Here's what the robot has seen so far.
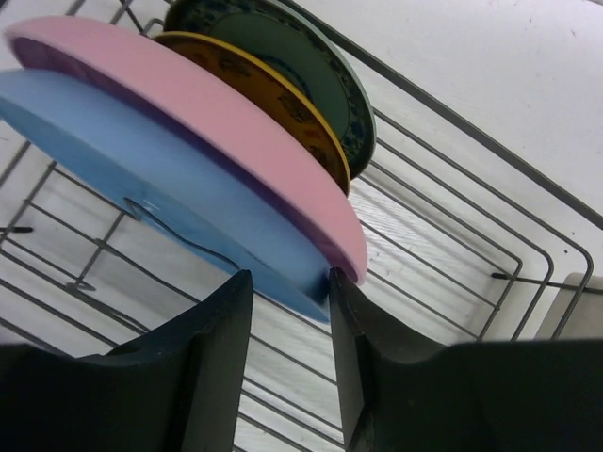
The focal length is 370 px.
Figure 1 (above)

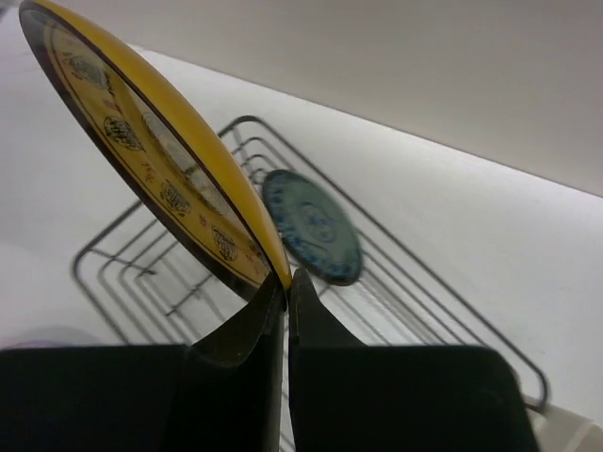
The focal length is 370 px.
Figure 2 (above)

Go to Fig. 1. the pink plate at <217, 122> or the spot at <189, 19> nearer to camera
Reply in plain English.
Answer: The pink plate at <217, 122>, I think.
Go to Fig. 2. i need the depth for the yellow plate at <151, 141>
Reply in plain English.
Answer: The yellow plate at <151, 141> sits about 17.5 cm away.
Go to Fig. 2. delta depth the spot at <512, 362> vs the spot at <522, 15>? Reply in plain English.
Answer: The spot at <512, 362> is farther by 11.9 cm.
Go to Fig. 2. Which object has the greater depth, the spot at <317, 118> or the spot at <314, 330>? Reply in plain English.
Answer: My answer is the spot at <317, 118>.
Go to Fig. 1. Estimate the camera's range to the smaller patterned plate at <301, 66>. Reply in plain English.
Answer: That's 20.8 cm.
